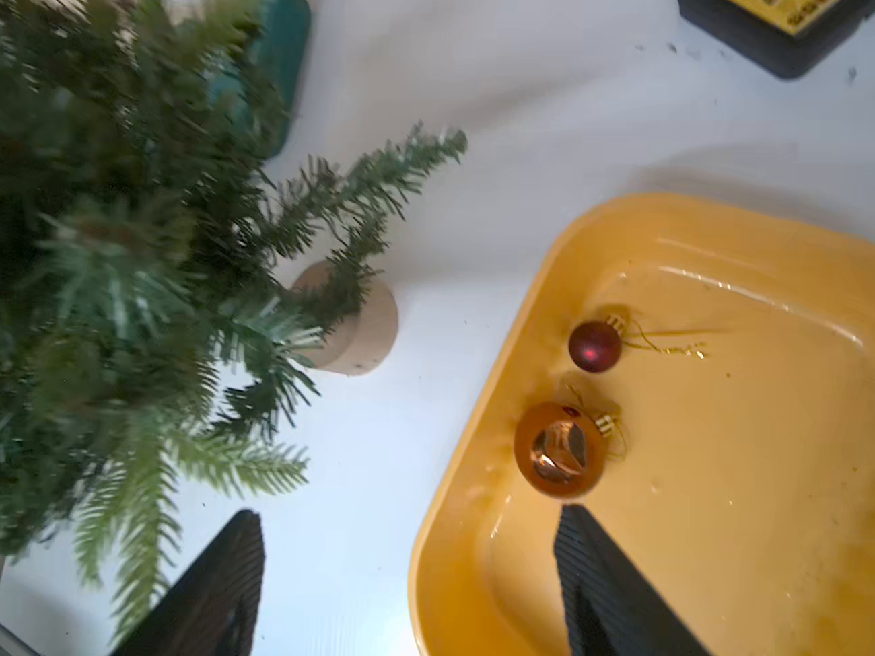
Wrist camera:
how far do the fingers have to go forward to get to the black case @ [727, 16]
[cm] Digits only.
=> 23.1
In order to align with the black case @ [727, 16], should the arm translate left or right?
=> right
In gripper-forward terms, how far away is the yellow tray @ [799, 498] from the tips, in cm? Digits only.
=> 8.3
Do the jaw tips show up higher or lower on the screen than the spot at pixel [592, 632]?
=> Higher
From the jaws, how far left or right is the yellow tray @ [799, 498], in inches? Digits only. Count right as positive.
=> +7.2
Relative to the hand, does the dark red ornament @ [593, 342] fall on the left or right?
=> right
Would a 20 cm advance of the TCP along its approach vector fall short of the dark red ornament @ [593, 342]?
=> No
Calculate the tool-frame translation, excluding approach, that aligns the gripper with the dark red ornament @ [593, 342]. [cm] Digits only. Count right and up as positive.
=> +10.5, -5.3
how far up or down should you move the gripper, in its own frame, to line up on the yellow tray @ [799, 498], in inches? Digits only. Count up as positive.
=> -3.5
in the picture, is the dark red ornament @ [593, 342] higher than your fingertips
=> Yes
